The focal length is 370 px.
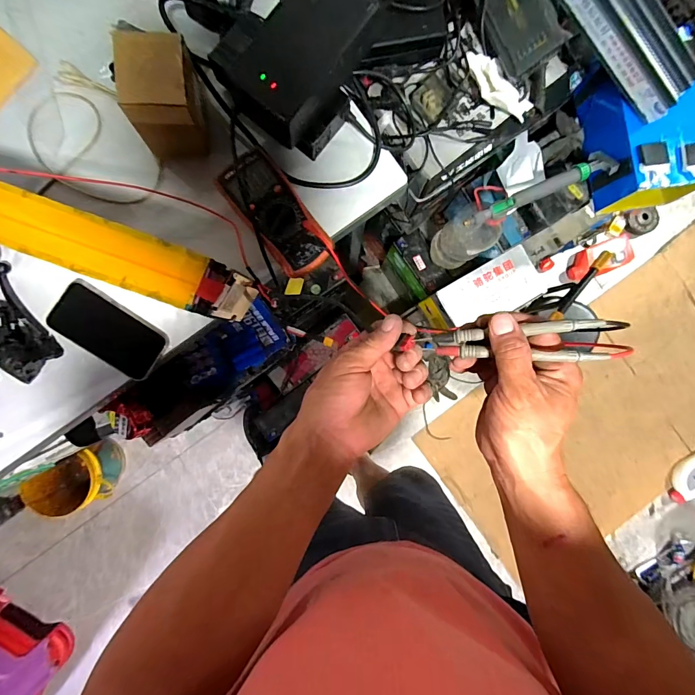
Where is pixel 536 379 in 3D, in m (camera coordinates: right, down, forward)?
(0.144, 0.024, 0.280)

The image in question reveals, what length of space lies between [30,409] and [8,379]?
0.053 metres

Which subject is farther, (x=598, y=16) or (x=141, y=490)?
(x=141, y=490)

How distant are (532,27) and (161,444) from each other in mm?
1407

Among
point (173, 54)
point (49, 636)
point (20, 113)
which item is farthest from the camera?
point (49, 636)

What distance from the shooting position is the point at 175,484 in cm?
129.4

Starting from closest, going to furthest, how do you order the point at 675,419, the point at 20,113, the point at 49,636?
the point at 20,113 → the point at 49,636 → the point at 675,419

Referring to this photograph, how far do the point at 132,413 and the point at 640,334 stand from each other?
1.596 meters

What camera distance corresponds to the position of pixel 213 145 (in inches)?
22.55

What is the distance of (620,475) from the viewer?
1.341 metres

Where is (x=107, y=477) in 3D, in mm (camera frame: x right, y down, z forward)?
(-791, 429, 1227)

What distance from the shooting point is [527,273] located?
915 millimetres

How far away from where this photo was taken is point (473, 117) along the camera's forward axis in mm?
644

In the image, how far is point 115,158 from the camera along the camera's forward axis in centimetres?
56.3

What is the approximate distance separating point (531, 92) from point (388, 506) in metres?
0.800

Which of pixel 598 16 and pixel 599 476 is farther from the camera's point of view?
pixel 599 476

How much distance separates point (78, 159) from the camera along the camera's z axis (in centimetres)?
55.7

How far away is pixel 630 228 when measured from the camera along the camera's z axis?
1.321 meters

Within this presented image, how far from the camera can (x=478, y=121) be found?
2.090ft

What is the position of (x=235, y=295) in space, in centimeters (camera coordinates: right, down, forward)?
(-14.3, -6.6, 47.4)

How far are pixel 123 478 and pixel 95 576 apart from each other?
0.363 m

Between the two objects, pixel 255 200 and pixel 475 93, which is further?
pixel 475 93

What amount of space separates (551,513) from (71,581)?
1648mm
